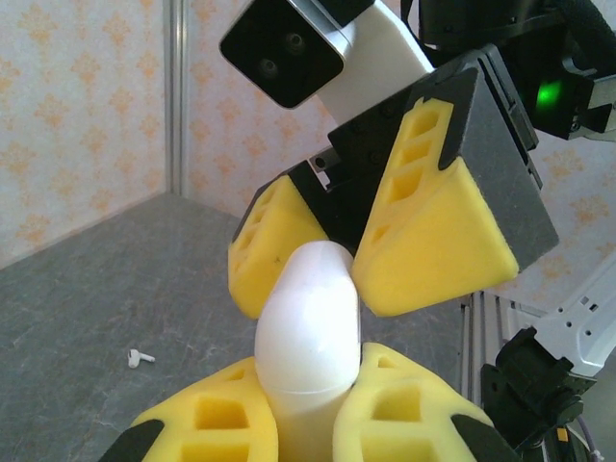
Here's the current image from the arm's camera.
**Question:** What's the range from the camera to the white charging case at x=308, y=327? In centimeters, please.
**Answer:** 7.1

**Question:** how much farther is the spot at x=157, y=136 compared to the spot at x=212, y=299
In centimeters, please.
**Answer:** 23.2

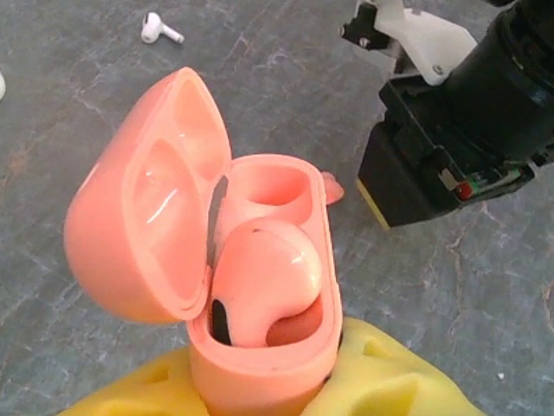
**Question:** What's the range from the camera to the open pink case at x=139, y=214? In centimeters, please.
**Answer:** 6.8

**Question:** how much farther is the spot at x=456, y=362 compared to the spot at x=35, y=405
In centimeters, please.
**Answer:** 6.7

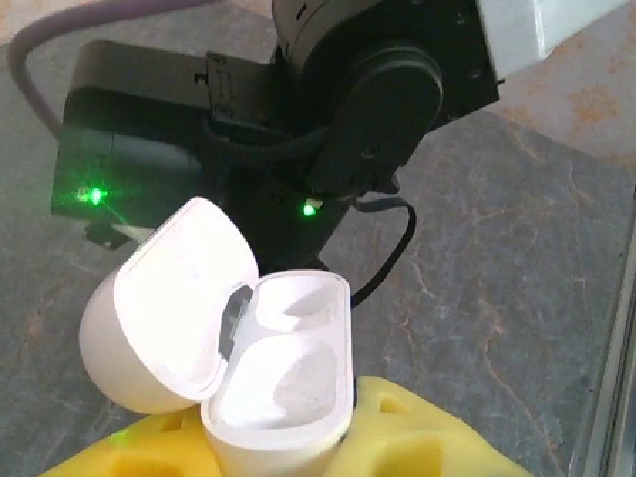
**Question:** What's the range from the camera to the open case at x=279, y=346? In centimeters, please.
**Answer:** 9.1

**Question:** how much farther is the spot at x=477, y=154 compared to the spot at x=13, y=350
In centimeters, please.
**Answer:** 27.9

